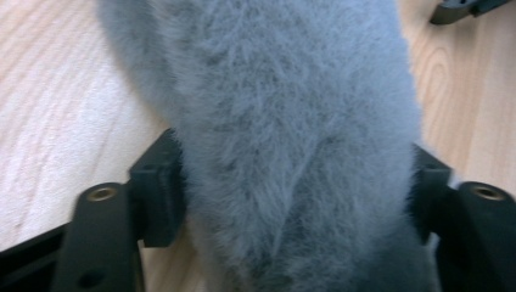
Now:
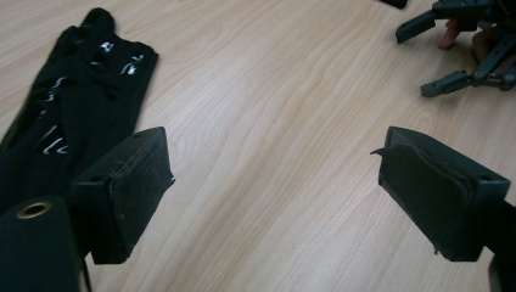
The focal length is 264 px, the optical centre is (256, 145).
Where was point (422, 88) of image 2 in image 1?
[440, 8]
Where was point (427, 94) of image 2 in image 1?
[445, 20]
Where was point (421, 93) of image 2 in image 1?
[430, 18]
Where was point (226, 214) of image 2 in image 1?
out of view
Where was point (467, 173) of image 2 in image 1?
on the gripper
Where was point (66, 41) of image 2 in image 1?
out of view
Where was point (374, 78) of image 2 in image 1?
out of view
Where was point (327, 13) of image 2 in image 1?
out of view
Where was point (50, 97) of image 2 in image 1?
out of view
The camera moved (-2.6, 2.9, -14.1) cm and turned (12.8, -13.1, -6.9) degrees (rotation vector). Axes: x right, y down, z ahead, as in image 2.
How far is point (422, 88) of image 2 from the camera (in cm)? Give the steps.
Match in image 1: (440, 8)
Lens distortion: small
Corrected for the turn = (440, 8) rotated by (-12.8, 13.1, 6.9) degrees = (540, 84)
Shift in x = 540 − 422 = 118 px
Pixels from centre = 540 − 256 = 284 px
Depth = (focal length × move right − pixels from centre × move ahead) / shift = (264 × (-2.6) − 284 × (-14.1)) / 118 = (-686.4 − (-4004.4)) / 118 = 3318 / 118 = 28.1 cm
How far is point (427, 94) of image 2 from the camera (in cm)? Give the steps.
Match in image 1: (445, 20)
Lens distortion: small
Corrected for the turn = (445, 20) rotated by (-12.8, 13.1, 6.9) degrees = (548, 97)
Shift in x = 548 − 427 = 121 px
Pixels from centre = 548 − 256 = 292 px
Depth = (focal length × move right − pixels from centre × move ahead) / shift = (264 × (-2.6) − 292 × (-14.1)) / 121 = (-686.4 − (-4117.2)) / 121 = 3430.8 / 121 = 28.4 cm
